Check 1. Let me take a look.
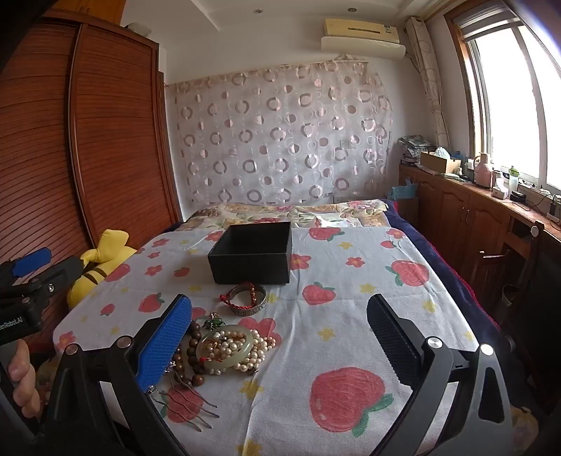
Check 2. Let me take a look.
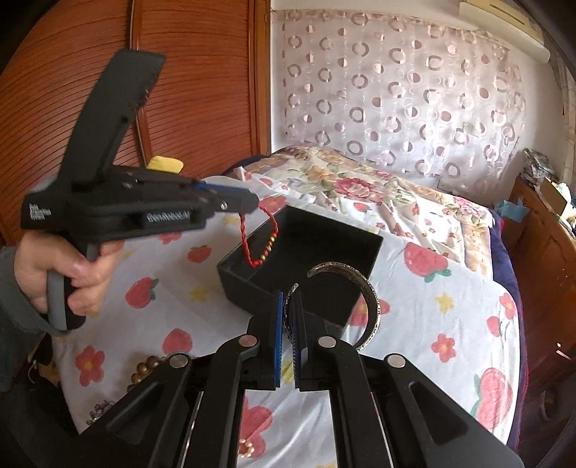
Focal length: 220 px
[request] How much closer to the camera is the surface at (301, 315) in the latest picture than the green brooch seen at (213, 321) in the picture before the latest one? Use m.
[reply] 0.165 m
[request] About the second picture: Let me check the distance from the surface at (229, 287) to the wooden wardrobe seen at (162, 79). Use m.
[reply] 0.909 m
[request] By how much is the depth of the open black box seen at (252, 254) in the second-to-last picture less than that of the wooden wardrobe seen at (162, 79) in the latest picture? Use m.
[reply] 0.277 m
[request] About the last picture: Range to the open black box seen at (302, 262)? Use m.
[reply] 0.278 m
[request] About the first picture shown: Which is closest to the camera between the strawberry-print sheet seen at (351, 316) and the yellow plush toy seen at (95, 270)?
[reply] The strawberry-print sheet
